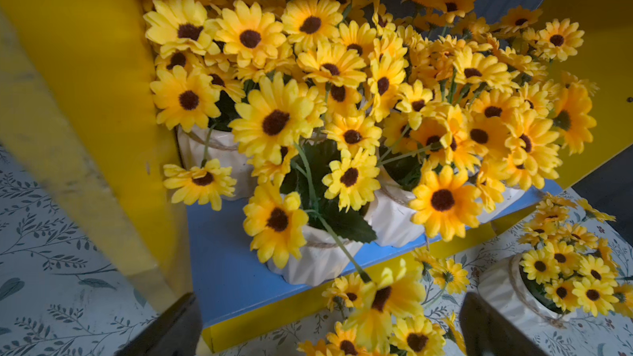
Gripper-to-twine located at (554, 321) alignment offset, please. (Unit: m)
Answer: 0.284 m to the right and 0.239 m down.
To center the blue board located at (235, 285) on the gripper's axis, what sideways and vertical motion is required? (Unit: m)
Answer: You'd move 0.074 m to the left and 0.095 m down.
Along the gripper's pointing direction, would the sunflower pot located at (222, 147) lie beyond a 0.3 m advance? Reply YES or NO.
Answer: NO
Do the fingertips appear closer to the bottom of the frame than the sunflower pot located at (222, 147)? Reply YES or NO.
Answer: YES.
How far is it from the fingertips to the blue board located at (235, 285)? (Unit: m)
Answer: Approximately 0.146 m.
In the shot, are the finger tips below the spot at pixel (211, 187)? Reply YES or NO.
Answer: YES.
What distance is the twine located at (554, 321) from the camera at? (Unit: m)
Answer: 0.334 m, roughly.
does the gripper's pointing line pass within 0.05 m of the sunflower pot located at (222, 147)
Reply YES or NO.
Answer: NO
